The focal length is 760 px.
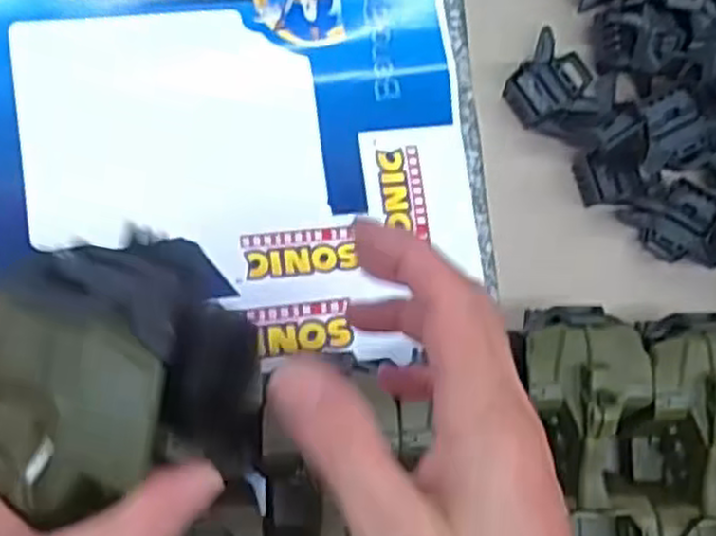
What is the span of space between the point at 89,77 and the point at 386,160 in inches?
7.95

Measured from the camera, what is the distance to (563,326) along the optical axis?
0.467 metres

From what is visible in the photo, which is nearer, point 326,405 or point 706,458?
point 326,405

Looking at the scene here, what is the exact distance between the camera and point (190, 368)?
0.234 m

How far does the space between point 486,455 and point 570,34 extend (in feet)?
1.408

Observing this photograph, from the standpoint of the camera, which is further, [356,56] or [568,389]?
[356,56]

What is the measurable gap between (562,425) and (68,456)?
1.084 feet

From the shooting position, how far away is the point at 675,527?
456 mm

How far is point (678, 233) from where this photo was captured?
550 millimetres

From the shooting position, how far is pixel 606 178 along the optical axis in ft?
1.793

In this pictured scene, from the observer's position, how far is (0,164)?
48.1 cm

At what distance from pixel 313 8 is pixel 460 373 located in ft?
1.288

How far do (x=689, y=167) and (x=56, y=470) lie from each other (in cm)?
46.8

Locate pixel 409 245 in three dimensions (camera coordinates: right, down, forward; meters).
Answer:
(0.015, -0.006, 0.229)

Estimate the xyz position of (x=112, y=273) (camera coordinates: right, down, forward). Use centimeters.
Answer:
(-7.5, 0.2, 23.0)

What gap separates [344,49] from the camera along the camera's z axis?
54.0 centimetres

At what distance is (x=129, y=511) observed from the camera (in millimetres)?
211

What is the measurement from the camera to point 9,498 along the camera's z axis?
0.212m

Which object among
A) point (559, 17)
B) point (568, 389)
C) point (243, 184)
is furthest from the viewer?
point (559, 17)

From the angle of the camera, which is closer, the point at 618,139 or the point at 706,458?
the point at 706,458

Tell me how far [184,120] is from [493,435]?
1.187ft

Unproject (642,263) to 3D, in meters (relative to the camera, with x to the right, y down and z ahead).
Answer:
(0.198, -0.001, 0.550)

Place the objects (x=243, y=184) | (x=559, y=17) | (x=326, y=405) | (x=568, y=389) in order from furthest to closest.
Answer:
(x=559, y=17), (x=243, y=184), (x=568, y=389), (x=326, y=405)
